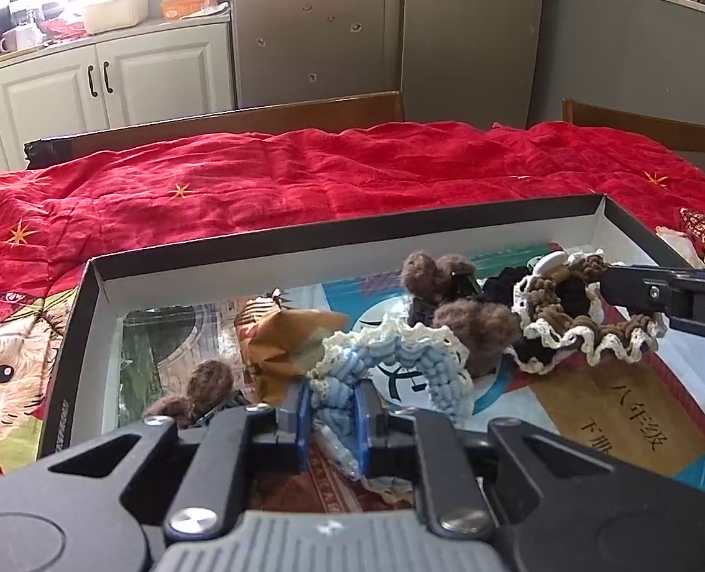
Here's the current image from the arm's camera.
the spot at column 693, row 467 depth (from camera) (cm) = 15.3
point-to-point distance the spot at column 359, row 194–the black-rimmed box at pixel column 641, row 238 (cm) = 19.8
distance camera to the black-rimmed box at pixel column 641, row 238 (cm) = 25.0
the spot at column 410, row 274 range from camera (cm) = 19.6
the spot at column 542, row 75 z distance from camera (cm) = 133.0
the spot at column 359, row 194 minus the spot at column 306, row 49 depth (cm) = -76.4
